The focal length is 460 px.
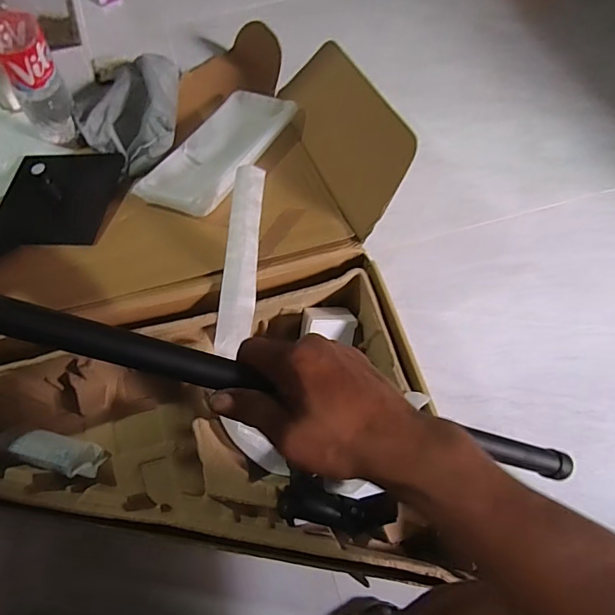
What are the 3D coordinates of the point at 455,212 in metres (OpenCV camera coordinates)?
(0.247, -0.158, 0.893)

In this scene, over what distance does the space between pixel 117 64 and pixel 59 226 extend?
372mm

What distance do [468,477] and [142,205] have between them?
2.162 feet

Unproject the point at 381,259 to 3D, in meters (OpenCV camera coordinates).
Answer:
(0.119, -0.079, 0.864)

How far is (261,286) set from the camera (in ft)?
2.125

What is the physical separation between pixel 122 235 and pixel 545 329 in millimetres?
702

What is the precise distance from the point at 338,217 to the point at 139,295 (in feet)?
1.026

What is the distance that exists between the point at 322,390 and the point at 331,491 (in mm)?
348

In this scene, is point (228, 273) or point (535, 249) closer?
point (228, 273)

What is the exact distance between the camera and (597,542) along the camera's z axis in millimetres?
258

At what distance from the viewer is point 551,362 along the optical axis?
812mm

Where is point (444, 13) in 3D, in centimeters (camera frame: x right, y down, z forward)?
(25.8, -58.7, 108.1)

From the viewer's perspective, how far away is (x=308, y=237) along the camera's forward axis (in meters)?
0.689

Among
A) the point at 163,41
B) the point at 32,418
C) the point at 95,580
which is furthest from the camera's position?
the point at 163,41

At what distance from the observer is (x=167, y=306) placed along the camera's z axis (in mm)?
620

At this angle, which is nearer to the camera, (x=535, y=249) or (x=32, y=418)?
(x=32, y=418)

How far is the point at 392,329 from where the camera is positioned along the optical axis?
65.2cm

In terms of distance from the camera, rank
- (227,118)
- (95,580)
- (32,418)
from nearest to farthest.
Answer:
(95,580)
(32,418)
(227,118)

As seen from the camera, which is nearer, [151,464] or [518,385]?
[151,464]

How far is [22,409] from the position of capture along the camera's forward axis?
62.3 cm

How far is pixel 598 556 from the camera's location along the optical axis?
249 millimetres

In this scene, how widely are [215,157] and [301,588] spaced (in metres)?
0.700

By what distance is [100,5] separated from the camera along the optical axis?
3.223 ft
